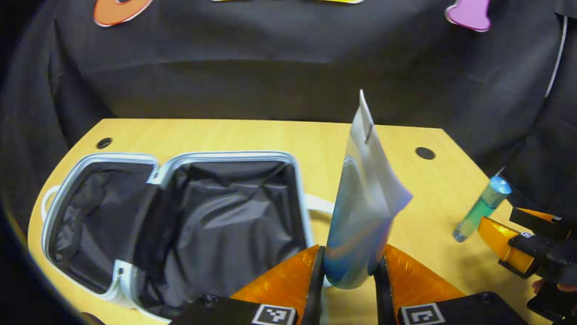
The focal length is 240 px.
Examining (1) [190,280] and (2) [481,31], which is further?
(2) [481,31]

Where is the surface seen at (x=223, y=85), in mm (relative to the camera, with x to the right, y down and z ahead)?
(-168, -201, 519)

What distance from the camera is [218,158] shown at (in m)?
0.369

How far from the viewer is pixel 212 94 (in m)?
0.536

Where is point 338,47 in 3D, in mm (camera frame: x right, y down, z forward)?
(95, -287, 442)

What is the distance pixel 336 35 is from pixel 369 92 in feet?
0.594

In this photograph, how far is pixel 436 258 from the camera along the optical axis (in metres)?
0.270

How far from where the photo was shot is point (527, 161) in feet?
1.540

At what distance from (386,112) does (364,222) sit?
0.545 meters

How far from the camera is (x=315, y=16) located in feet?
1.306

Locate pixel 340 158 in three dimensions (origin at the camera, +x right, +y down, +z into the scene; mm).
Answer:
(107, -8, 469)

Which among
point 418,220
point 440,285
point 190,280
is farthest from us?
point 418,220

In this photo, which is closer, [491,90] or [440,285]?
[440,285]

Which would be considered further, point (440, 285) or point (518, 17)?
point (518, 17)

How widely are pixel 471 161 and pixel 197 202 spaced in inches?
24.19

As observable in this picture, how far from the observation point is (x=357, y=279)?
10.9 centimetres

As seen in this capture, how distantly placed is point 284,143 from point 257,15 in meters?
0.329

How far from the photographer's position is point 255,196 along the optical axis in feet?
1.196

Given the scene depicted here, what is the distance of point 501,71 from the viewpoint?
0.405m

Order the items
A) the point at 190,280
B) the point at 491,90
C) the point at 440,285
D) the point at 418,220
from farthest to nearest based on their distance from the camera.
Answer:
the point at 491,90
the point at 418,220
the point at 190,280
the point at 440,285

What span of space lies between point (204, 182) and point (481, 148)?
0.811 meters

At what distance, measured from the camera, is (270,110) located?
56.4 centimetres

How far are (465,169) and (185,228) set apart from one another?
586 millimetres
